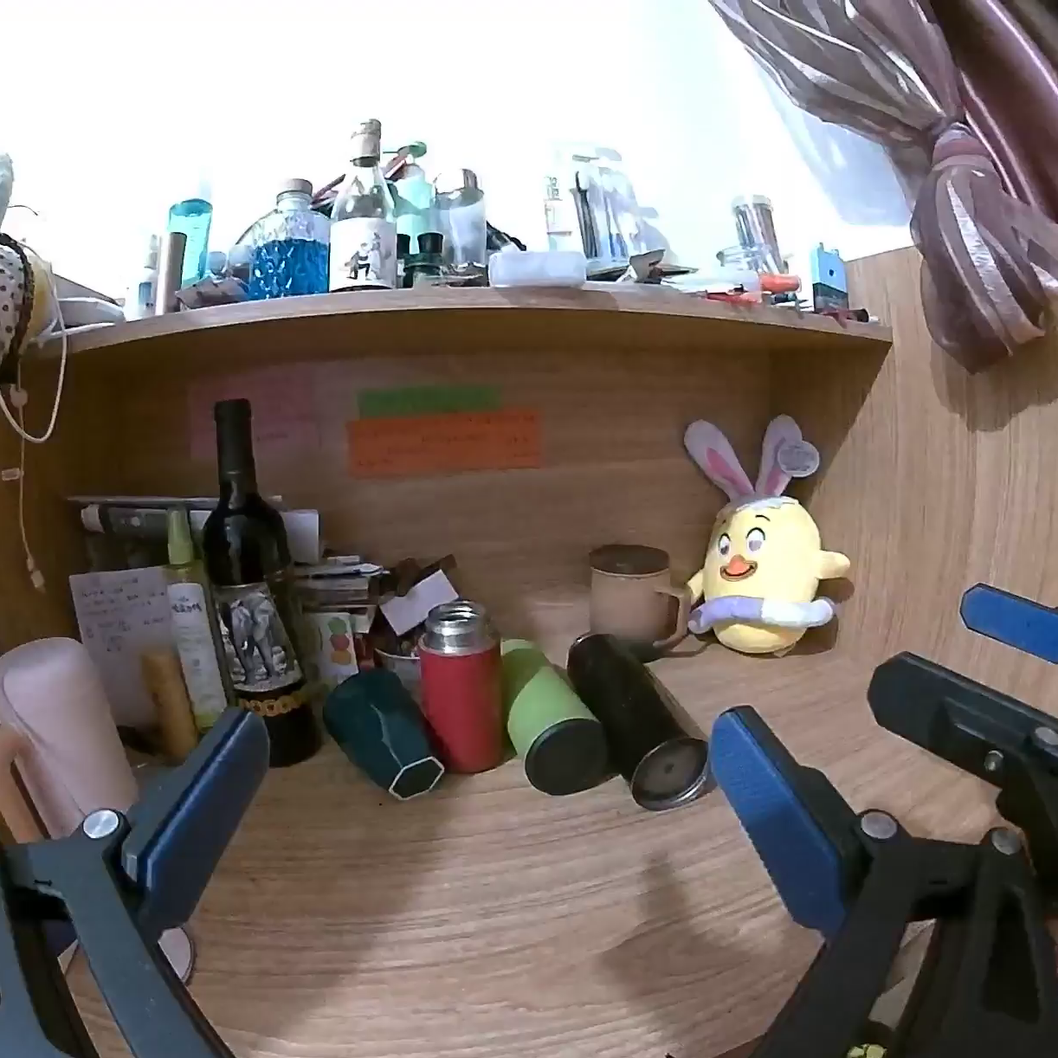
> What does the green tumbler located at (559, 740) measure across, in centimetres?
About 5.8 cm
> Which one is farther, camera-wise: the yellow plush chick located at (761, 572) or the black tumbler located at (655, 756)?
The yellow plush chick
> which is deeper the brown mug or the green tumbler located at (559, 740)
The brown mug
